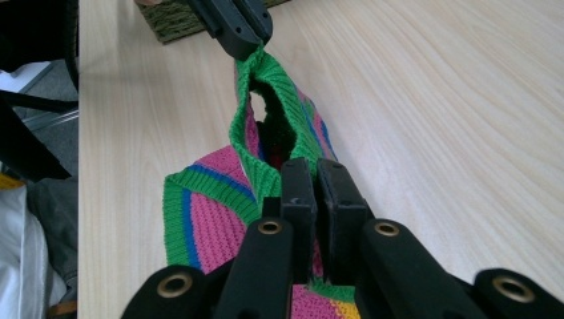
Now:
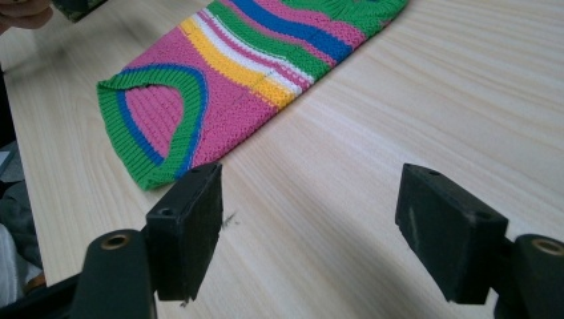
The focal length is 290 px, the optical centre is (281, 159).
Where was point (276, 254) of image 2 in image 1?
out of view
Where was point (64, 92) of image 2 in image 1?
[134, 145]
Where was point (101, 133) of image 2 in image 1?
[159, 231]
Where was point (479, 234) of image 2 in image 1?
on the gripper
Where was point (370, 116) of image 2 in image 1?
out of view
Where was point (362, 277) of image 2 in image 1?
out of view
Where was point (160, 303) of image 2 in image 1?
out of view
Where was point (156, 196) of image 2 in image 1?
out of view
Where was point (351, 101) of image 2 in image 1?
out of view
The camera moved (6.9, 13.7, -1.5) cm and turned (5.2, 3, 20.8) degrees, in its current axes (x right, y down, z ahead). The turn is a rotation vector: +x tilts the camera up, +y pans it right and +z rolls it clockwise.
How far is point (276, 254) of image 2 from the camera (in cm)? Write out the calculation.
In image 1: out of view, so can't triangulate
Depth by eye ≈ 14.7 cm
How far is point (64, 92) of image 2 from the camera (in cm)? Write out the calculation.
In image 1: (134, 145)
Lens distortion: small
With the camera's turn undone = (134, 145) rotated by (-5.2, -3, -20.8) degrees = (123, 229)
Parallax in y = 229 − 92 = 137 px
Pixels from centre = 229 − 159 = 70 px
Depth = (focal length × move down − pixels from centre × move ahead) / parallax = (290 × 13.7 − 70 × (-1.5)) / 137 = (3973 − (-105)) / 137 = 4078 / 137 = 29.8 cm
